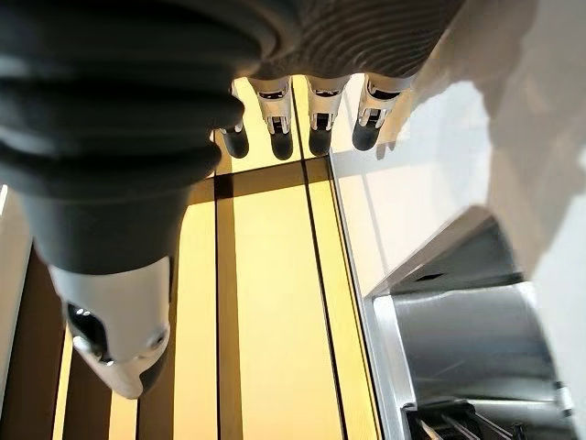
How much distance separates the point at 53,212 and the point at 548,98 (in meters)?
0.11

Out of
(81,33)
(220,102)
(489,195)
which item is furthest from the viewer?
(489,195)

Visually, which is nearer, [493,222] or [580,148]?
[580,148]

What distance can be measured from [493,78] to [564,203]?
4.2 cm

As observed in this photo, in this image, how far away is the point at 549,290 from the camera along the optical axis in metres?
0.08

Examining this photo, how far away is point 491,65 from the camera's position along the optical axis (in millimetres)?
85

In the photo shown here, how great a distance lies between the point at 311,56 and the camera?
8.3 centimetres

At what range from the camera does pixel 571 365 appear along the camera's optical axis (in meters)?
0.07

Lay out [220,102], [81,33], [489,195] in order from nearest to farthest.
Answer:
1. [81,33]
2. [220,102]
3. [489,195]

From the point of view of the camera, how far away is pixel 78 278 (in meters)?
0.07

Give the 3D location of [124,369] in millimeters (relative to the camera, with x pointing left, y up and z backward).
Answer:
(44, -39, -83)

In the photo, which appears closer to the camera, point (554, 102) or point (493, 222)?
point (554, 102)

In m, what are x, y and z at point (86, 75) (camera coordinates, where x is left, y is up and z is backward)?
(0.030, 0.025, -0.046)

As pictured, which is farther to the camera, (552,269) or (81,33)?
(552,269)

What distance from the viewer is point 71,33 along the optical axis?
0.138ft

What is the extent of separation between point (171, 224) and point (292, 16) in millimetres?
53

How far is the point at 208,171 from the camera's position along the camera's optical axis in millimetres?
69

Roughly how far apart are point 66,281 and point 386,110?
5.53 inches

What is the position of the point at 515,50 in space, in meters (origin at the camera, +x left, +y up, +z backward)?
(-0.062, 0.048, -0.075)

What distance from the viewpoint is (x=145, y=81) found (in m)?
0.05

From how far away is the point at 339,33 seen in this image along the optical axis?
7.5 centimetres

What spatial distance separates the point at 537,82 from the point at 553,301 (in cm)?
5.6

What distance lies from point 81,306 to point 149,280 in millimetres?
16
